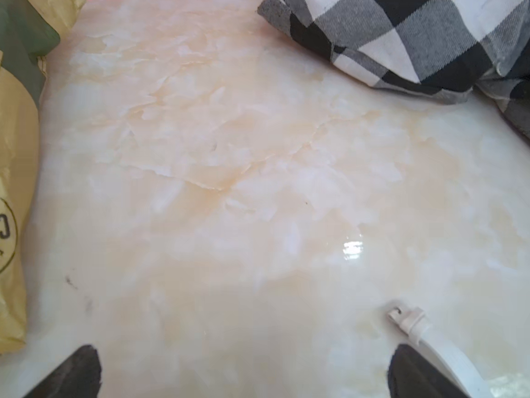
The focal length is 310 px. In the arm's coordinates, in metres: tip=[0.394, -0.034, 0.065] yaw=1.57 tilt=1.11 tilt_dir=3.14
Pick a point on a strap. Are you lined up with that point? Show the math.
Strap: at (446, 357)
Where the gripper would land if lowered straight down: (250, 381)
Error right in the image: about 0.090 m
Error up in the image: about 0.008 m
Image right, in the arm's axes = (cos(yaw), sin(yaw)) = (cos(1.57), sin(1.57)) = (0.001, 1.000)
Image up, in the arm's axes = (-sin(yaw), cos(yaw)) = (-1.000, 0.001)
Move = error right * image right + error up * image up = 0.090 * (0.001, 1.000) + 0.008 * (-1.000, 0.001) = (-0.008, 0.090) m
Target = tip + move = (0.394, -0.034) + (-0.008, 0.090) = (0.386, 0.056) m
Length of the move = sqrt((-0.008)^2 + 0.090^2) = 0.090 m
Lined up (within 0.02 m)? 0.090 >= 0.02, so no
